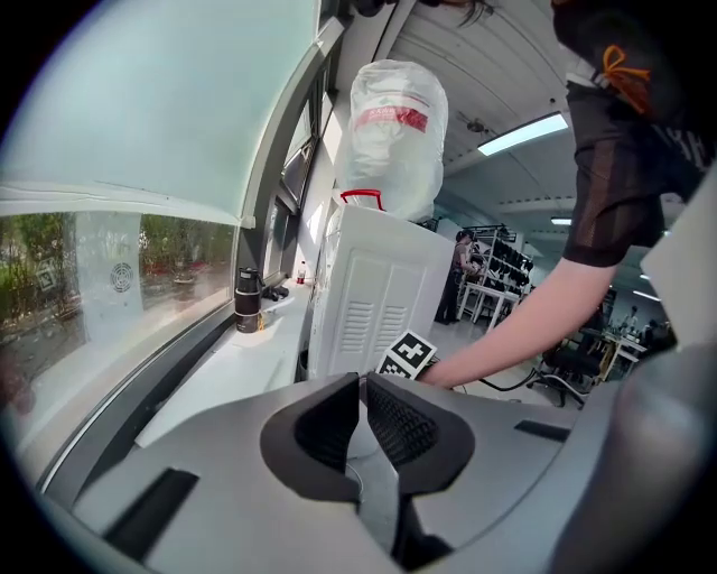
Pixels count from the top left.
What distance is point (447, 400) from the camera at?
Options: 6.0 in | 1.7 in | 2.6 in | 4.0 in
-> 2.6 in
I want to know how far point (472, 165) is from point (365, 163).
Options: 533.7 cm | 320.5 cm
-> 320.5 cm
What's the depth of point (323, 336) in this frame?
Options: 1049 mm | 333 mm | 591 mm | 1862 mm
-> 333 mm
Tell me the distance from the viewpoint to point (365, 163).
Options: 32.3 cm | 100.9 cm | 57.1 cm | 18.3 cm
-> 32.3 cm
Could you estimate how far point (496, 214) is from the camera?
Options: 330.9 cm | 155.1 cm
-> 330.9 cm
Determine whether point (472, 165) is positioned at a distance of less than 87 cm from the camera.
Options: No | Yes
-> No
